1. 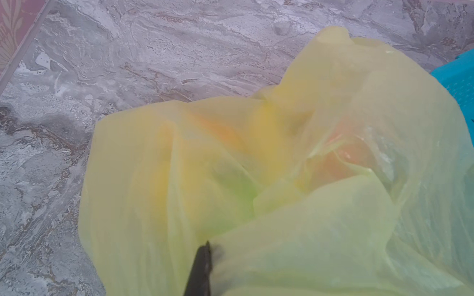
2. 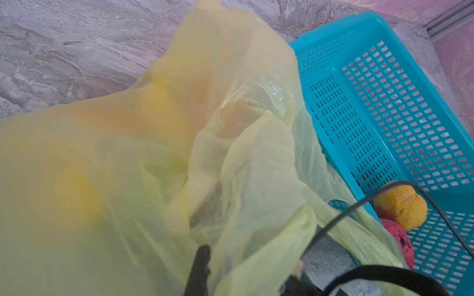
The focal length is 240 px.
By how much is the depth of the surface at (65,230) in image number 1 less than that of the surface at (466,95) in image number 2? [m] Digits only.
0.410
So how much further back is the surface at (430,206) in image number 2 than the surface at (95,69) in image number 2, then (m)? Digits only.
0.156
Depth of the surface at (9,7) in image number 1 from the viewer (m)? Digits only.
0.367
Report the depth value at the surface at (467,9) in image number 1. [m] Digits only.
0.438
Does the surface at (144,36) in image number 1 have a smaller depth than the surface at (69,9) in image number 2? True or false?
false
